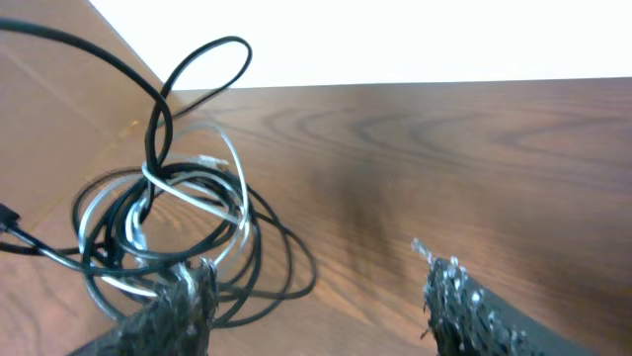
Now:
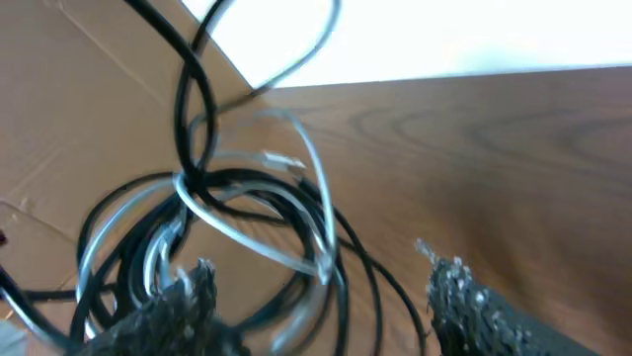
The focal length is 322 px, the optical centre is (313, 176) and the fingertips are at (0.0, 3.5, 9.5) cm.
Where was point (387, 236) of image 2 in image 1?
[295, 212]
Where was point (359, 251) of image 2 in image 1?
[277, 223]
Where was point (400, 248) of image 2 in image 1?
[305, 220]
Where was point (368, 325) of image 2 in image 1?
[281, 280]
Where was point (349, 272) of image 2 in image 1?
[265, 241]
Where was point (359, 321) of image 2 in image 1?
[273, 277]
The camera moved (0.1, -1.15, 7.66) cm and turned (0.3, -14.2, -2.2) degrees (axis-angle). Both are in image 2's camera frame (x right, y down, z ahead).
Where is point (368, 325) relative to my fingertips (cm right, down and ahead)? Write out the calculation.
In image 1: (281, 280)
Lens distortion: small
Corrected for the turn = (281, 280) rotated by (-0.3, 14.2, 2.2) degrees = (357, 283)
Parallax in y = 283 - 325 = -42 px
Pixels from centre = 283 - 176 = 107 px
Depth = (focal length · move down - pixels from centre · move ahead) / parallax = (322 · (-1.15) - 107 · 7.66) / (-42) = (-370.3 - 819.62) / (-42) = -1189.92 / (-42) = 28.3 cm
Right of the camera = (x - centre x) · depth / focal length = (368 - 313) · 28.3 / 322 = 4.8 cm
Down from the camera = (y - centre y) · depth / focal length = (325 - 176) · 28.3 / 322 = 13.1 cm
From the fingertips = (right, down, depth) - fingertips = (4.8, 13.1, 28.3) - (0.0, 3.5, 9.5) = (4.8, 9.6, 18.8) cm
Between the fingers? no
